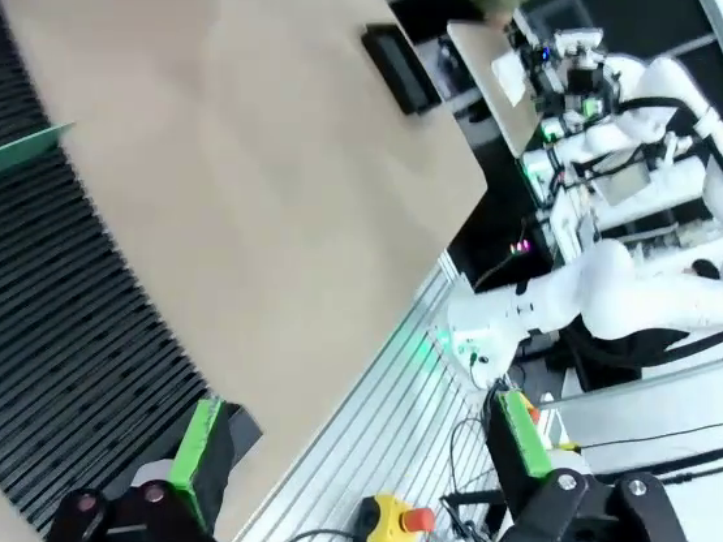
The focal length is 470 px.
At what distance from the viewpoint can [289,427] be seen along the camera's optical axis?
1.373 ft

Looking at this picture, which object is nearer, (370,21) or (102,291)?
(102,291)

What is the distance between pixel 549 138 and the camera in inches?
94.95

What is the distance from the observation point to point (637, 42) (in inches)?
137.97

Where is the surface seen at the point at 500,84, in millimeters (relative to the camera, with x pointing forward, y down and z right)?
(1934, -834, 621)

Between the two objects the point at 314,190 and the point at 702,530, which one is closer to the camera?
the point at 314,190

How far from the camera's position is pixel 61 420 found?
24.7 centimetres

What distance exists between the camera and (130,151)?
0.370m

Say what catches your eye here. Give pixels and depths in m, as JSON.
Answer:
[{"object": "rack", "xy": [50, 322], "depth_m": 0.262}]

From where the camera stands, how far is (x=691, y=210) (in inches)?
159.35

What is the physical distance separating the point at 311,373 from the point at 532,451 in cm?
37.4

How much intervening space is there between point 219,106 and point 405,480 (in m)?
0.642

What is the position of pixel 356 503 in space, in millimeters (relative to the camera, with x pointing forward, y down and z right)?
(645, 346, -8)

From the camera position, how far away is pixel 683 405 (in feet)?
7.566

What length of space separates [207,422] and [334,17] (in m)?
0.764

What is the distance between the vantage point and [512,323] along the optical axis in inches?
36.18

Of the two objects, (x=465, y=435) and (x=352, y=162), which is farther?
(x=465, y=435)

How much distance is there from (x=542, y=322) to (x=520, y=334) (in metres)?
0.057
